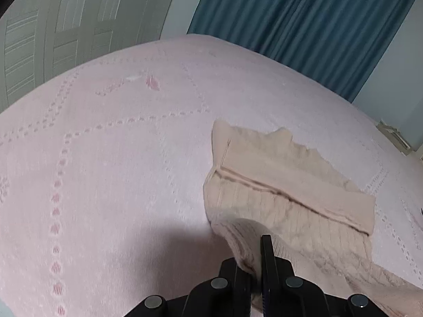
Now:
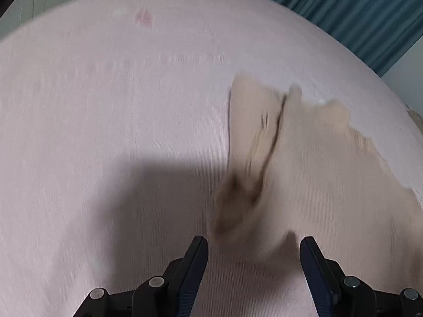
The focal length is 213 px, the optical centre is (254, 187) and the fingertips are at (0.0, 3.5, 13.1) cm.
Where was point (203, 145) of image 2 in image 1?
[200, 166]
